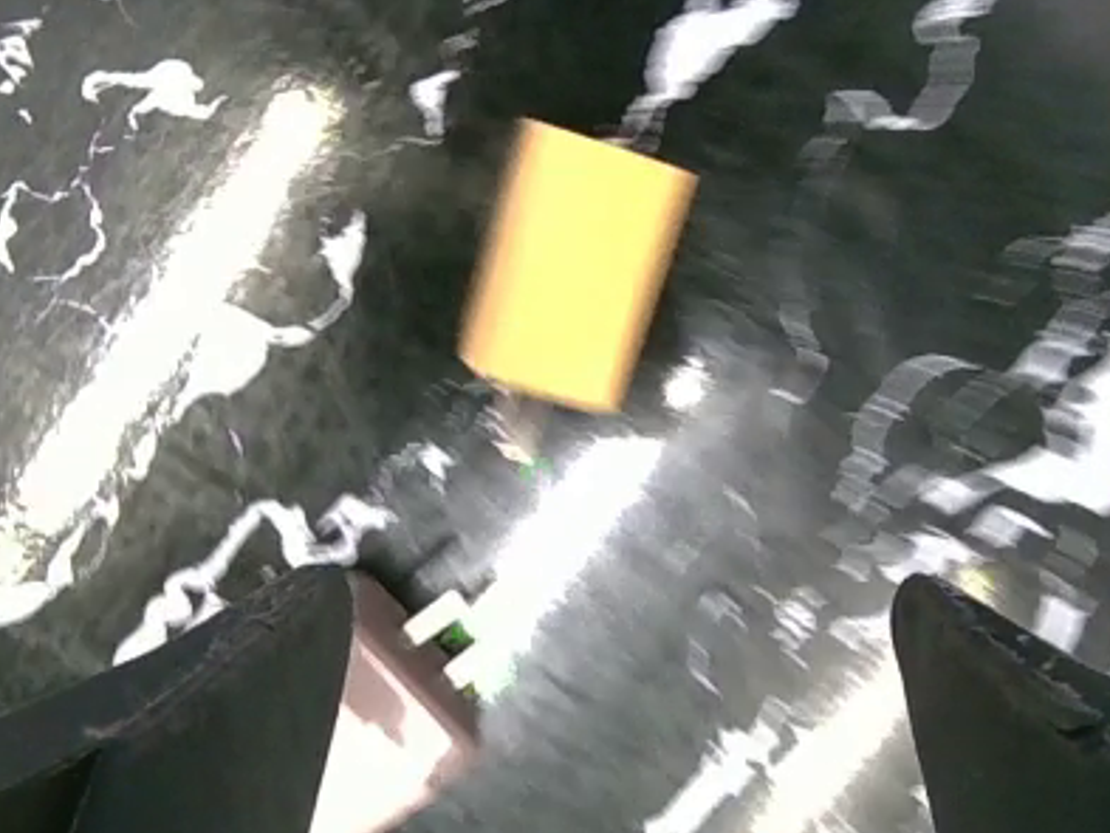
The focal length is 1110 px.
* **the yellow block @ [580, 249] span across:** 2.8 cm
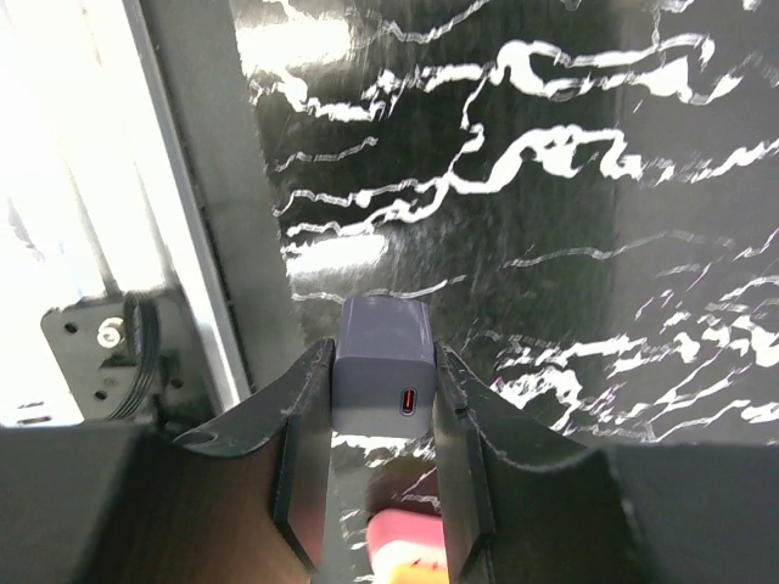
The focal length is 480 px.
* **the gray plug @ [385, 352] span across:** 2.6 cm
